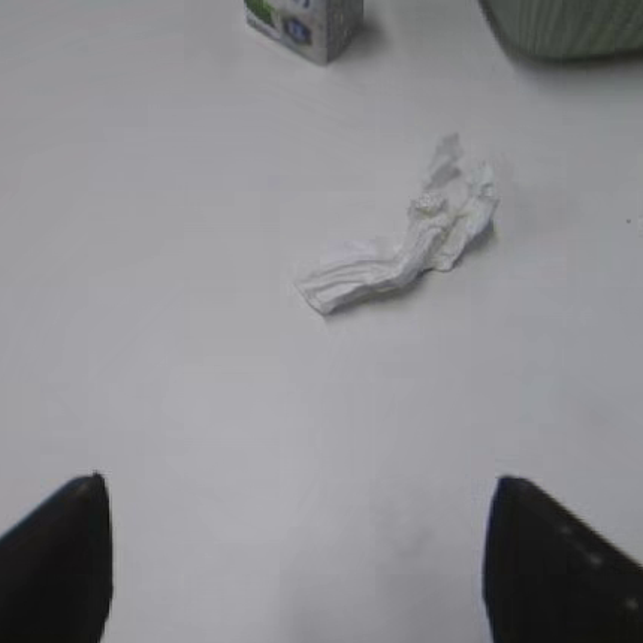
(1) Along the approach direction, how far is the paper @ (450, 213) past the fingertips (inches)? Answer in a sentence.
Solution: Counting only the direction the gripper points, the paper @ (450, 213) is ahead of the jaw tips by 10.5 inches.
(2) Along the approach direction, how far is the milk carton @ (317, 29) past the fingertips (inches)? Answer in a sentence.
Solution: Counting only the direction the gripper points, the milk carton @ (317, 29) is ahead of the jaw tips by 13.2 inches.
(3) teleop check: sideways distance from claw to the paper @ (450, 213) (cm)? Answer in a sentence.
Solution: The sideways correction needed to align the end effector with the paper @ (450, 213) is 8.1 centimeters to the right.
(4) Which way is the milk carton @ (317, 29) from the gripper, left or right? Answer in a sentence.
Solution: To bring the tool in line with the milk carton @ (317, 29), nudge it right.
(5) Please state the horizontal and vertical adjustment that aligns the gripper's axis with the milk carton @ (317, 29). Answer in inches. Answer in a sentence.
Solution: To line the gripper up with the milk carton @ (317, 29) in its own frame, it should move 0.6 inches to the right and 3.4 inches up.
